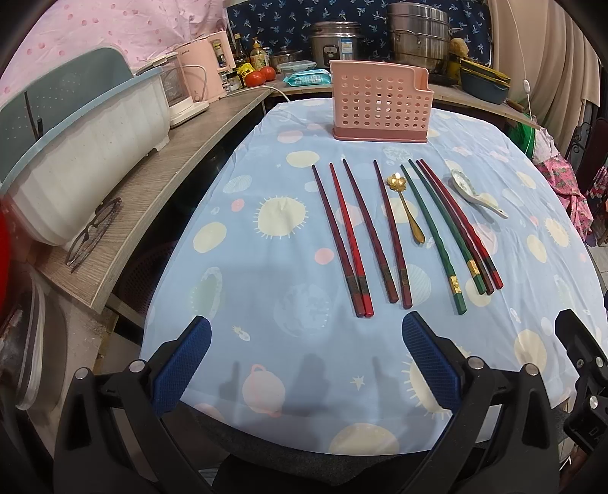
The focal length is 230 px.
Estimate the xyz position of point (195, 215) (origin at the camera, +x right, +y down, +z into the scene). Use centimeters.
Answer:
(-15.6, -4.4, 30.7)

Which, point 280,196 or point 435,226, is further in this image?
point 280,196

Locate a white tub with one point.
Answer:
(79, 152)

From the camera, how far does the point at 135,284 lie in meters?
0.453

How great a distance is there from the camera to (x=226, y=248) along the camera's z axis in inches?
10.18

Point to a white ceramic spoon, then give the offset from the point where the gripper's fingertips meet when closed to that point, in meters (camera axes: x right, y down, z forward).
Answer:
[464, 187], offset (0.238, -0.123, 0.151)

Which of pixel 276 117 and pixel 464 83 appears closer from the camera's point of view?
pixel 276 117

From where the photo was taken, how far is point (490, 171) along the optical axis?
1.000 ft

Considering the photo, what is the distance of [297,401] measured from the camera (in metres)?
0.150

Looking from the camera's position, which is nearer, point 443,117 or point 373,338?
point 373,338

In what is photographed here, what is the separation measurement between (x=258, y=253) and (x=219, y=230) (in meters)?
0.070

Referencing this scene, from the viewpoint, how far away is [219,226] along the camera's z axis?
0.282m

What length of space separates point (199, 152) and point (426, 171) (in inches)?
14.71

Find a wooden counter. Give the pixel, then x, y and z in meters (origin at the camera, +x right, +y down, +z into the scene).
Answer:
(160,182), at (-0.221, -0.098, 0.300)

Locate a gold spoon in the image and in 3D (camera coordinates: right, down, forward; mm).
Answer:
[407,209], at (127, -46, 268)

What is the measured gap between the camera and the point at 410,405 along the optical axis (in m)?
0.135

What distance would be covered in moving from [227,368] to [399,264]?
7.33 inches

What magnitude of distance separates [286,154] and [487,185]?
34.2cm

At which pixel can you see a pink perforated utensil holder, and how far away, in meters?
[381, 105], 0.330 meters

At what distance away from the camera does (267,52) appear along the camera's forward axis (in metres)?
0.958

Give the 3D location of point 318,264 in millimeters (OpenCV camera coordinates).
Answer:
(14, 18, 232)

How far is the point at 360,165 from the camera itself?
1.094ft
